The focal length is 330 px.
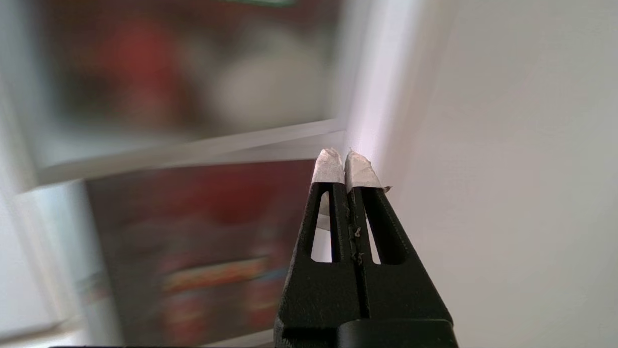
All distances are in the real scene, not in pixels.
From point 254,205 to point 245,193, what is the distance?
4.3cm

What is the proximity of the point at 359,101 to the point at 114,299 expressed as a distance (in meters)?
0.79

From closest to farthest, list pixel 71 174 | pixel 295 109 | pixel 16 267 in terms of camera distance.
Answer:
1. pixel 71 174
2. pixel 295 109
3. pixel 16 267

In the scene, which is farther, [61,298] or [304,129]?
[61,298]

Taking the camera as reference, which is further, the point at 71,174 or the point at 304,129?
the point at 304,129

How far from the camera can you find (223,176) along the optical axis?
0.77 m

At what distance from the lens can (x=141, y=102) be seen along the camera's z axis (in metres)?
0.62

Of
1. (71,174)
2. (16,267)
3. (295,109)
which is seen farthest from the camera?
(16,267)

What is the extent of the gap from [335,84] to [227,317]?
767 millimetres

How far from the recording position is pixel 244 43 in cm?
57.6

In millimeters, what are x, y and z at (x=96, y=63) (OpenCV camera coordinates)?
(-377, -197, 587)

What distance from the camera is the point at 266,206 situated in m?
0.84

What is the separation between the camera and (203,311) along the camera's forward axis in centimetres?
96.2

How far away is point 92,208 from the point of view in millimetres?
710

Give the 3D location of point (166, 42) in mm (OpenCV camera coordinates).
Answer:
(-248, -230, 575)

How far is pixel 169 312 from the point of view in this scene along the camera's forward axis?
92.4cm

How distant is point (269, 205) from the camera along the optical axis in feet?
2.78

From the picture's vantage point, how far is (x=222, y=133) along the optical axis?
66.2cm

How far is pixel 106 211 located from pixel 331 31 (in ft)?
2.02

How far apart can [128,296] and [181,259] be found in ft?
0.56

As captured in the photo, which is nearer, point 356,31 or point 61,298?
point 356,31

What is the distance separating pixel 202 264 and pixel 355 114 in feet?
1.83

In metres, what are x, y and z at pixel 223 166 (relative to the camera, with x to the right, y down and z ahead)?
(-0.194, -0.017, 0.757)
